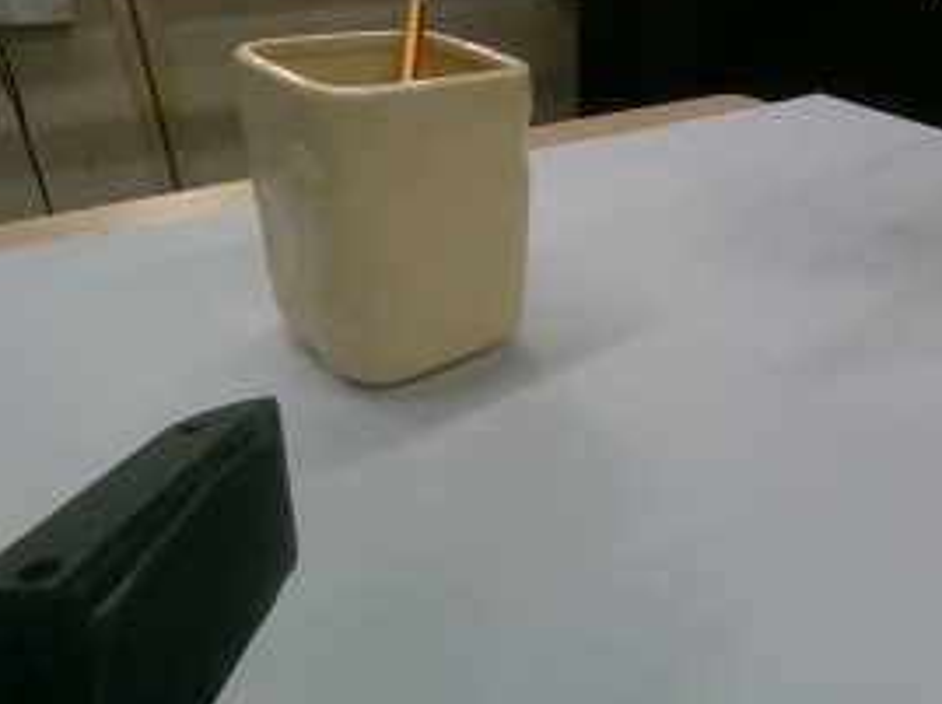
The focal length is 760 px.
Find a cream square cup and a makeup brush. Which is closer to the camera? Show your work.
Cream square cup: pixel (386, 155), depth ≈ 23.3 cm
Makeup brush: pixel (407, 40), depth ≈ 29.4 cm
Depths: 23.3 < 29.4
Closer: cream square cup
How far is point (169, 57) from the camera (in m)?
1.323
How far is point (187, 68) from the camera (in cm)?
135.0
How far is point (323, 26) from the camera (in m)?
1.479
